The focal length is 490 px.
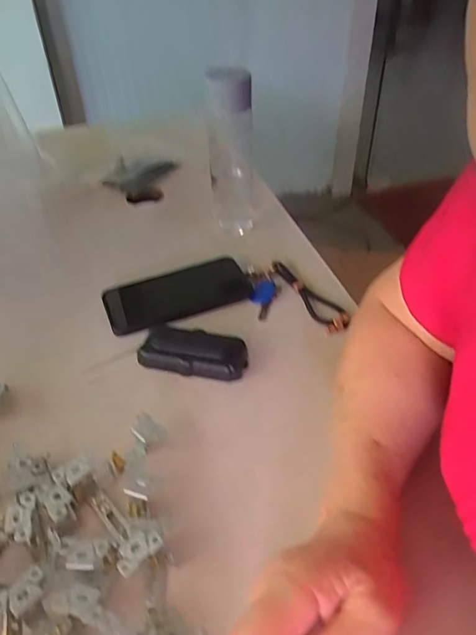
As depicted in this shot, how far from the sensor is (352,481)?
339 millimetres

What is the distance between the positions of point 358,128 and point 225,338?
1.885 meters

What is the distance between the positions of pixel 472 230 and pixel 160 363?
308mm

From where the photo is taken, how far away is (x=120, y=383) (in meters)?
0.497

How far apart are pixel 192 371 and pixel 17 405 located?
0.552ft

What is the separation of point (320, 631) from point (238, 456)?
174mm

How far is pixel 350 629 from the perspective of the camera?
0.250 meters

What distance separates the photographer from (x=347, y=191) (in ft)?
7.383

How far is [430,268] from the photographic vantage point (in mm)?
343

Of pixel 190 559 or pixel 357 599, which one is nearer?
pixel 357 599

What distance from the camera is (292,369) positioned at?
0.491m

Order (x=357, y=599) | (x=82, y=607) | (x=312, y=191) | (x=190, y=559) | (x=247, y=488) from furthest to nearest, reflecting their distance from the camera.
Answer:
(x=312, y=191), (x=247, y=488), (x=190, y=559), (x=82, y=607), (x=357, y=599)

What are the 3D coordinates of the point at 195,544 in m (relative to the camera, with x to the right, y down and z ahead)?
(-0.031, 0.166, 0.359)

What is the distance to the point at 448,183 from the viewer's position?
2535 mm

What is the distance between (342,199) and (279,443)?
2001mm

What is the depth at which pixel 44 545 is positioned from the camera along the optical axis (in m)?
0.360

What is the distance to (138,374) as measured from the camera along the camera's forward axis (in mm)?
500

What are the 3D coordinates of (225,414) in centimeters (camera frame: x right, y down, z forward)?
(-1.2, 9.0, 45.5)

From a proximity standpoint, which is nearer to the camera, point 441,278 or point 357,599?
point 357,599

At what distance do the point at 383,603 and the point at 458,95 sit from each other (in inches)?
104.15

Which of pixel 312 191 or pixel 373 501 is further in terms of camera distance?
pixel 312 191

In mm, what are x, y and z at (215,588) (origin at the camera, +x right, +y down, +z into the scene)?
(-16, 187, 338)

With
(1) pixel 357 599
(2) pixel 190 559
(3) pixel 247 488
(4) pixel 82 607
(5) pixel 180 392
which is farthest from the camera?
(5) pixel 180 392
